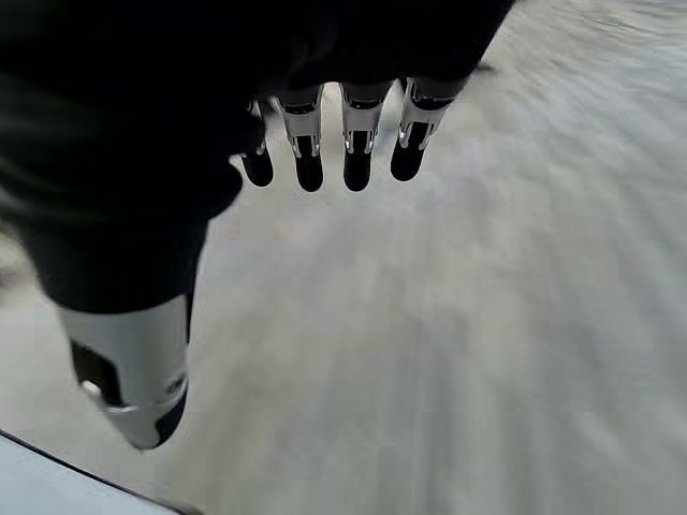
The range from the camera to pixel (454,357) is 65.6 centimetres.
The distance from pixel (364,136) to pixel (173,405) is 13.9 centimetres.
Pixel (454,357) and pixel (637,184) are 69.0 centimetres apart.
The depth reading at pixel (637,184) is 84.9 centimetres.
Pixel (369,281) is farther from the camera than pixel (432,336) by 12.6 centimetres.
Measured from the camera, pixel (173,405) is 7.4 centimetres away.
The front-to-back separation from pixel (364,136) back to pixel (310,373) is 51.7 centimetres.
